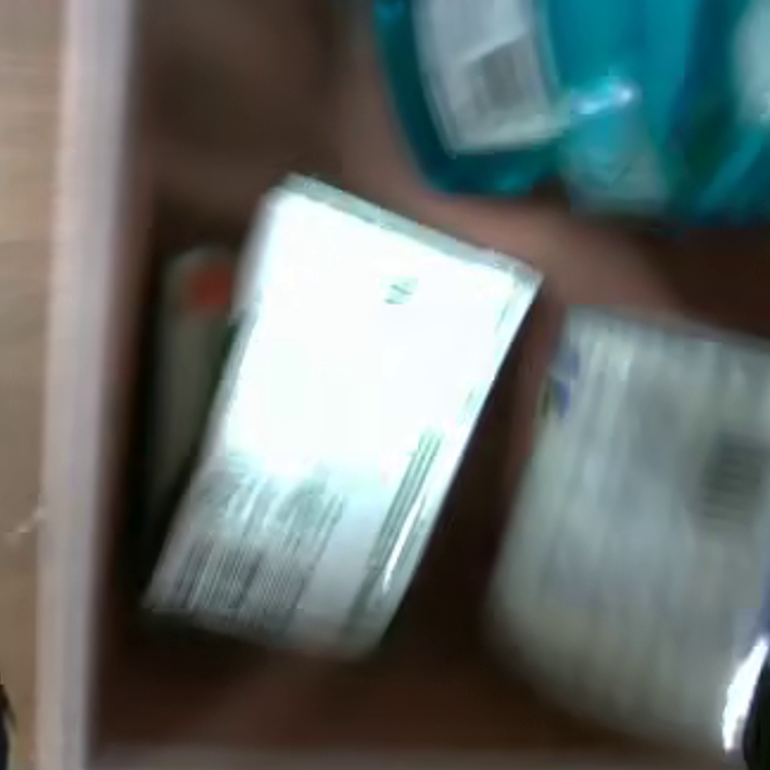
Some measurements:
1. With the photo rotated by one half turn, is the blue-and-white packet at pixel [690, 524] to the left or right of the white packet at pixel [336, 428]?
left
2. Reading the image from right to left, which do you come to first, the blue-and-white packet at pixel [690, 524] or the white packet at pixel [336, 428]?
the blue-and-white packet
